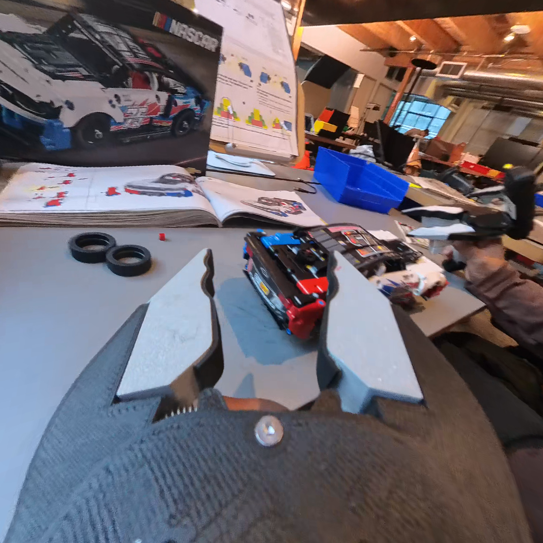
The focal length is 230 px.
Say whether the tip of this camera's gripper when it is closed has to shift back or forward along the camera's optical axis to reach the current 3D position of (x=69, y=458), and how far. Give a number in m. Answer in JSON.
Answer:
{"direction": "back", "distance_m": 0.104}

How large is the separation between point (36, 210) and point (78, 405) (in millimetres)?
323

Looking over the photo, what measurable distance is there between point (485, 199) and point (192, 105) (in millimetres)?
999

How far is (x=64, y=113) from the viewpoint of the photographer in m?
0.363

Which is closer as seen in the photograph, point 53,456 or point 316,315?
point 53,456

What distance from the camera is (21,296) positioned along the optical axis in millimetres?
197

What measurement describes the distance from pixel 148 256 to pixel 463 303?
50.2 cm

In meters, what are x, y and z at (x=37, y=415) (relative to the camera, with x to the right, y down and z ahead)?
(-0.144, 0.088, 0.140)

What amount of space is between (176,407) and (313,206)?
0.591m

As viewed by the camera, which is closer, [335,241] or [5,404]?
[5,404]

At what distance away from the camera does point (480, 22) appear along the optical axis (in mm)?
4314

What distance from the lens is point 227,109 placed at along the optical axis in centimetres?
55.5

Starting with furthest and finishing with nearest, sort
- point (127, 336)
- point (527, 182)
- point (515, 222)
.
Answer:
point (515, 222), point (527, 182), point (127, 336)

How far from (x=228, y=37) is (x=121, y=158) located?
40.1 centimetres

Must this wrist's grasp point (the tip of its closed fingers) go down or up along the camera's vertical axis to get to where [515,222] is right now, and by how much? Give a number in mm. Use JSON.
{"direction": "up", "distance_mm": 67}

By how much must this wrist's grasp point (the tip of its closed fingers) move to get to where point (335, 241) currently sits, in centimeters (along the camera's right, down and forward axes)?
(7.0, -1.7, 9.6)

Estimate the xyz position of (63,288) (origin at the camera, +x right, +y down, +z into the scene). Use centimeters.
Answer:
(-19.5, 1.6, 21.3)

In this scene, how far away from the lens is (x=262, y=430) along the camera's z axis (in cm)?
5.2

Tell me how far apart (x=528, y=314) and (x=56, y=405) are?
0.634 meters

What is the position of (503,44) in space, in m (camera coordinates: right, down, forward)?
(4.717, -4.620, 4.631)

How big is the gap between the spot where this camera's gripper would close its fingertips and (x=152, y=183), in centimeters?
33.0

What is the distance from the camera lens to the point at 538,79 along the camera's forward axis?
4577 mm

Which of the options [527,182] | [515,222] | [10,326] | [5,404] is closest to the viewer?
[5,404]

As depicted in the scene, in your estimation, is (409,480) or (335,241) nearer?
(409,480)

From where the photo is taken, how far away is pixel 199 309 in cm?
8.7

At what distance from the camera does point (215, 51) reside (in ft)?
1.287

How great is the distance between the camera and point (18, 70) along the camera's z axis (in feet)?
1.040
